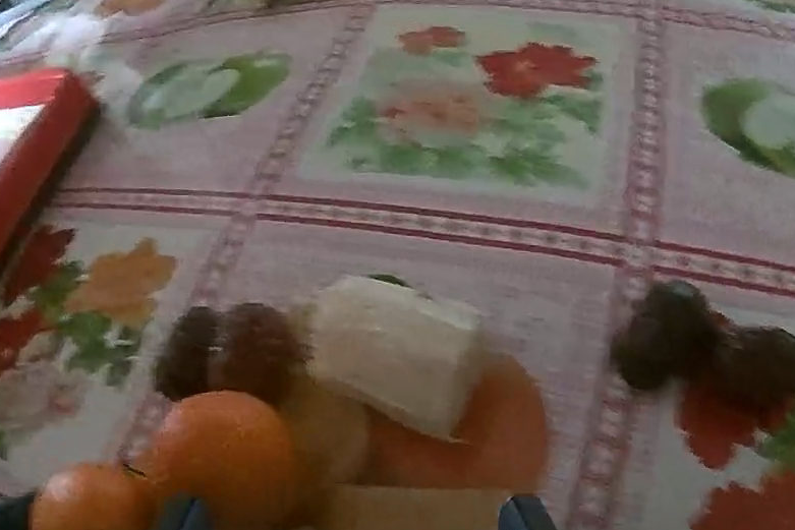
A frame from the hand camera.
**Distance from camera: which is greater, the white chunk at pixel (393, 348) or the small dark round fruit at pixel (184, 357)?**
The more distant is the small dark round fruit.

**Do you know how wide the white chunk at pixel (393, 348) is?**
My estimate is 39 millimetres.

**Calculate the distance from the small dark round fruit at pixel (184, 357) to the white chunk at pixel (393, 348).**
60 millimetres

